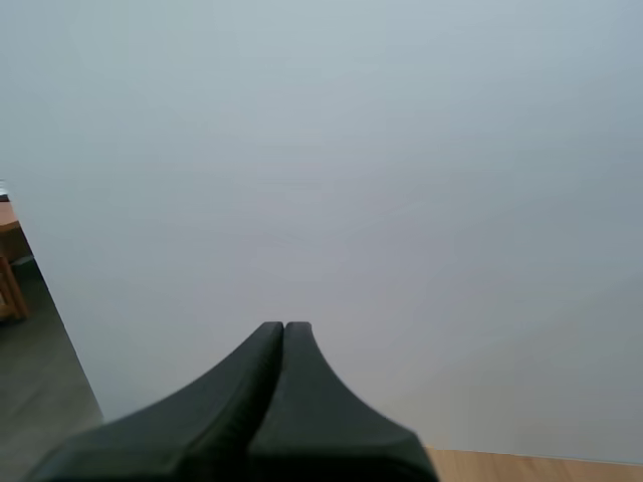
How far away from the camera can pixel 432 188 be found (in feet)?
1.366

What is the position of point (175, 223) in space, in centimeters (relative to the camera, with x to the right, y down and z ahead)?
(-18.3, -2.0, 46.6)

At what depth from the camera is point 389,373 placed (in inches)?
20.78

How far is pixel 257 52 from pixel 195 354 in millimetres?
411

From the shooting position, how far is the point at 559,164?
0.393m

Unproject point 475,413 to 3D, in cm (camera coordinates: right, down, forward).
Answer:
(20.5, 24.2, 54.1)

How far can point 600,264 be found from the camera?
1.410 feet

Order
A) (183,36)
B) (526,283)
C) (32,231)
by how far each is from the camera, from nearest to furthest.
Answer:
(183,36), (526,283), (32,231)

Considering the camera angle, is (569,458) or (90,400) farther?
(90,400)

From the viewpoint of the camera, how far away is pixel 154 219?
468 mm

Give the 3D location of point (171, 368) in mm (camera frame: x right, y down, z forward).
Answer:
(-234, 191, 579)

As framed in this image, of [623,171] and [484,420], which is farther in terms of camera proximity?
[484,420]

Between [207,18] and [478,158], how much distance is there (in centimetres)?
30.0

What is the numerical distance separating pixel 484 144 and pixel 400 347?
0.271 metres

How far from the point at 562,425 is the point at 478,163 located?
1.300ft

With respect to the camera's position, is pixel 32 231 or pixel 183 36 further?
pixel 32 231

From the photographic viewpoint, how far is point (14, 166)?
460 millimetres

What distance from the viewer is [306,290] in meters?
0.486

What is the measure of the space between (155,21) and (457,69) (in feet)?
0.971

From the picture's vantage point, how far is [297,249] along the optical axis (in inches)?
18.19

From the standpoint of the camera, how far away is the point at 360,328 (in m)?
0.501

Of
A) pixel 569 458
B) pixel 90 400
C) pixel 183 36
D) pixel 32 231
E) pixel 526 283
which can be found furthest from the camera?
pixel 90 400

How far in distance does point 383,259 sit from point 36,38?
0.431 meters
